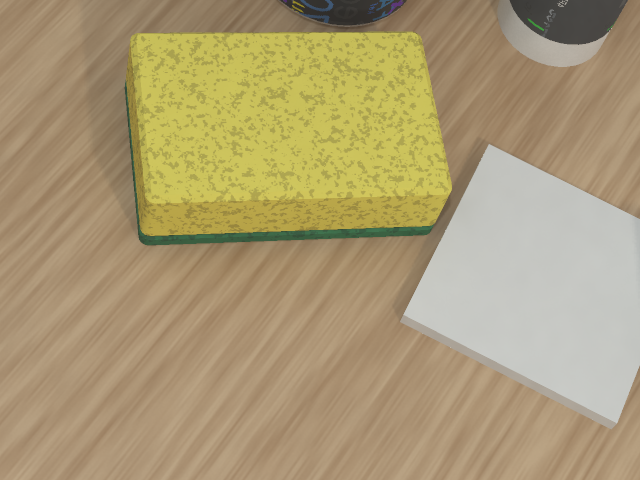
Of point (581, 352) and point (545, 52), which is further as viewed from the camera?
point (545, 52)

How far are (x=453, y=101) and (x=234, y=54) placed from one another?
0.313ft

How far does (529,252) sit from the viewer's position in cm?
54.0

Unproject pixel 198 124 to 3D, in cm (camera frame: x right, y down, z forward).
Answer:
(-4.2, -4.0, 50.9)

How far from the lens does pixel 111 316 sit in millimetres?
504

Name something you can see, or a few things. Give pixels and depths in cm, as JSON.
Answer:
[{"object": "tile", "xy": [538, 287], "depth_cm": 53.3}]

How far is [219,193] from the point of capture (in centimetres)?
49.7

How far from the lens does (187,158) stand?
1.645ft

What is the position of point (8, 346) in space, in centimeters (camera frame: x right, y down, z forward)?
(-10.3, 3.5, 49.2)

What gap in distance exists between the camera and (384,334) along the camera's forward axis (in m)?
0.519

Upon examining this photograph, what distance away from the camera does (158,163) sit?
498 millimetres

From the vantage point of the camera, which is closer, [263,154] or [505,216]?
[263,154]

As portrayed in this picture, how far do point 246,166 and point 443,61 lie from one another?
0.380 ft

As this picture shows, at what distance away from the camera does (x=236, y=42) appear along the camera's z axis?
1.733 ft

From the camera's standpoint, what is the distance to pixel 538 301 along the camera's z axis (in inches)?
20.89

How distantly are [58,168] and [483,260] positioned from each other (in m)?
0.155

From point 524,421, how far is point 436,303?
0.051 m
